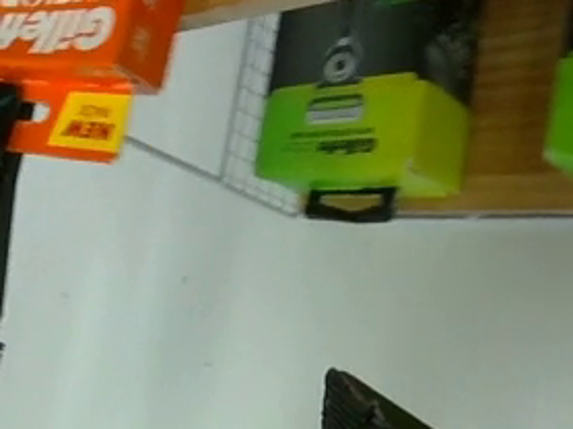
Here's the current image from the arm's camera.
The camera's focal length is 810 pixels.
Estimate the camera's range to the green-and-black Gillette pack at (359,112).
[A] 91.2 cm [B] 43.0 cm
B
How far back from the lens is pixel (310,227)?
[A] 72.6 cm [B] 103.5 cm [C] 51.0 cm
C
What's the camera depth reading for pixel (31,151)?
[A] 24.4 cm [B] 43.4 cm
A
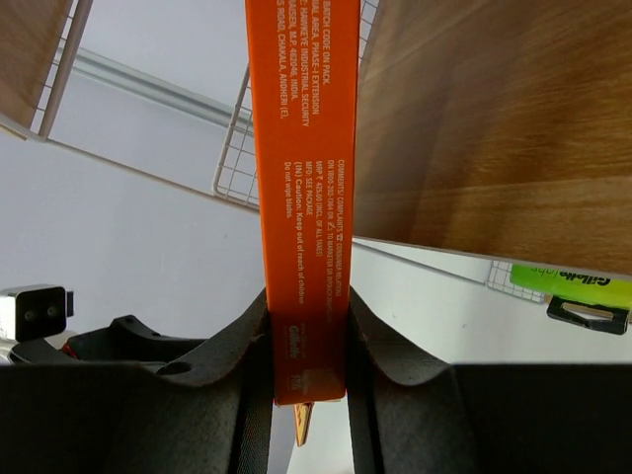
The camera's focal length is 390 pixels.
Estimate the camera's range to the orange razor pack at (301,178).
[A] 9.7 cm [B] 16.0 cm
A
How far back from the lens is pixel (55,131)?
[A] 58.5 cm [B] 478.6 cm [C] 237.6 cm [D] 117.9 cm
A
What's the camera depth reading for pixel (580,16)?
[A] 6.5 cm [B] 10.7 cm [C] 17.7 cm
B
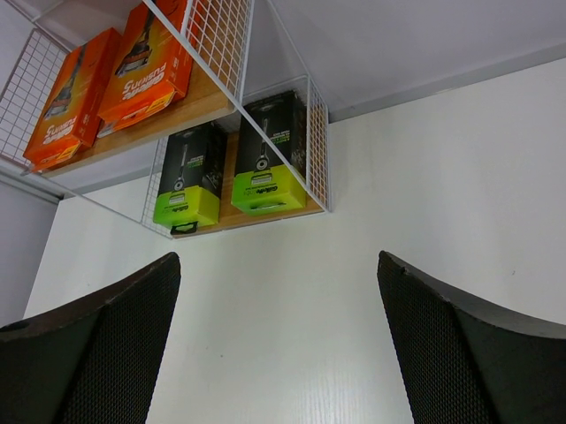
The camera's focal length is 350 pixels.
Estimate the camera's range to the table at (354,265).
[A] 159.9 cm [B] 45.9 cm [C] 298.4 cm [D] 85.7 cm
B
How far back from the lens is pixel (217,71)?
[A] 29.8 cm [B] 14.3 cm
A
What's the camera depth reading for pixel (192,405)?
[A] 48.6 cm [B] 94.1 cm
A
